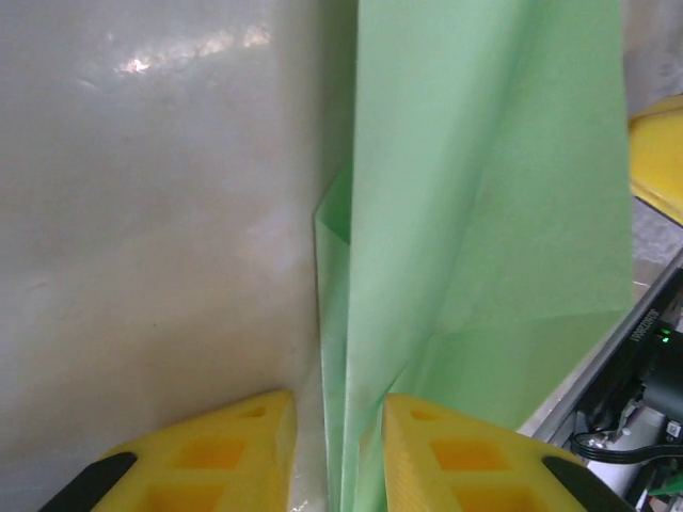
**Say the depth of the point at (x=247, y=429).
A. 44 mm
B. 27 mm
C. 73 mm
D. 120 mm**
C.

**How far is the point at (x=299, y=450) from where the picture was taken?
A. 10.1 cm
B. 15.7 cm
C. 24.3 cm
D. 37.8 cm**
A.

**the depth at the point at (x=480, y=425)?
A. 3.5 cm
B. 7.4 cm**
B.

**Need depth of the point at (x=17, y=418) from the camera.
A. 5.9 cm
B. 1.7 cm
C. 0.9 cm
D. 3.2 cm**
A.

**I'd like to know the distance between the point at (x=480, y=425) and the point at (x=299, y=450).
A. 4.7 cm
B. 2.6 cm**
A.

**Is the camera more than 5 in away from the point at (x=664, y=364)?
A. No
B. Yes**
B.

